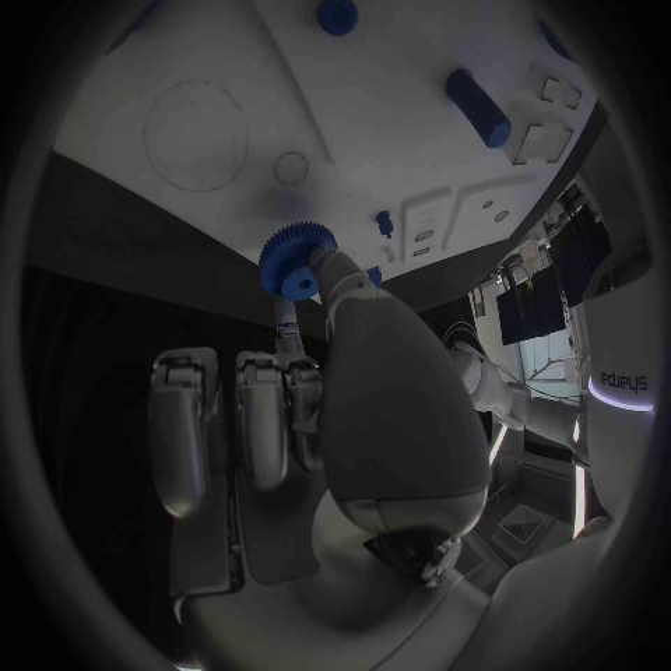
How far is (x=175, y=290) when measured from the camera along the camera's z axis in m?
0.180

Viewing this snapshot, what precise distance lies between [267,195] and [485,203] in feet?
0.742

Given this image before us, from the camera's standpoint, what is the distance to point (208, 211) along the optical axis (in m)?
0.113

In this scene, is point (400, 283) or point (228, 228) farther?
point (400, 283)

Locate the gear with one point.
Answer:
(295, 259)

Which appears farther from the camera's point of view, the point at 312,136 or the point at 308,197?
the point at 308,197

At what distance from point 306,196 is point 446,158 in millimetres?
119

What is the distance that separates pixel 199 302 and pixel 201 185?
0.171 metres

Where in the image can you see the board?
[167, 85]

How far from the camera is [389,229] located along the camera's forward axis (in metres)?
0.167

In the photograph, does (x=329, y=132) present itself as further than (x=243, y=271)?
No

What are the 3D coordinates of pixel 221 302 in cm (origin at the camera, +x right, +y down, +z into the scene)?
(-15.9, -3.8, 24.4)

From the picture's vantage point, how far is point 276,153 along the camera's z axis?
93 mm

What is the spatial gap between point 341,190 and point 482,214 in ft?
0.605

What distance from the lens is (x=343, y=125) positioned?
7.6 centimetres

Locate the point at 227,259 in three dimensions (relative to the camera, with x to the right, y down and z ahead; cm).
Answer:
(-10.7, -6.3, 17.0)

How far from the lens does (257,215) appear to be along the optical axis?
0.135m

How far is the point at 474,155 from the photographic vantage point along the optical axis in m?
0.104

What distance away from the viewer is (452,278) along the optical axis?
1.319 feet
